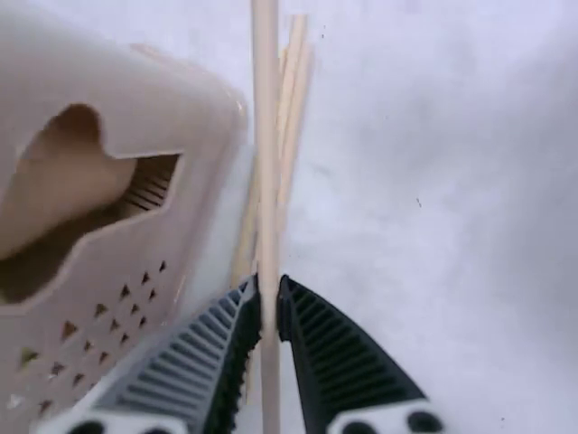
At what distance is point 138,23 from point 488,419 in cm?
26.5

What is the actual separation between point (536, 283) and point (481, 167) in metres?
0.062

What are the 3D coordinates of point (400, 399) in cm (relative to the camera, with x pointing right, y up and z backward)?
(2.5, -3.9, -8.6)

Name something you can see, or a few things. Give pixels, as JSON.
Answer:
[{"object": "basket", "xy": [118, 100]}]

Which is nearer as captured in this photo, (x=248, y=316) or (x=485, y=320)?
(x=248, y=316)

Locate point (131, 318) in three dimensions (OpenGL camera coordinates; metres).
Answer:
(-0.067, -0.048, -0.185)

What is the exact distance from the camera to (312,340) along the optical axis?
0.344ft

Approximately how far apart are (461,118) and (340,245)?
8.0cm

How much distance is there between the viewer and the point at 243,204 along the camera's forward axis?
20.8 centimetres

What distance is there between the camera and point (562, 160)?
0.180 metres

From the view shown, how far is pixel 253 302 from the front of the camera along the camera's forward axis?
0.412ft

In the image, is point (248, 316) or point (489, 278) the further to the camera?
point (489, 278)

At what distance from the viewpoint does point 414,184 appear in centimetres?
19.3

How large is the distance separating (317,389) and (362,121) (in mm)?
131

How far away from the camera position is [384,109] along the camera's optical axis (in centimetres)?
18.7

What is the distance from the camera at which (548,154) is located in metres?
0.180

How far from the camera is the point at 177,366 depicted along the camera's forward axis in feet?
0.311
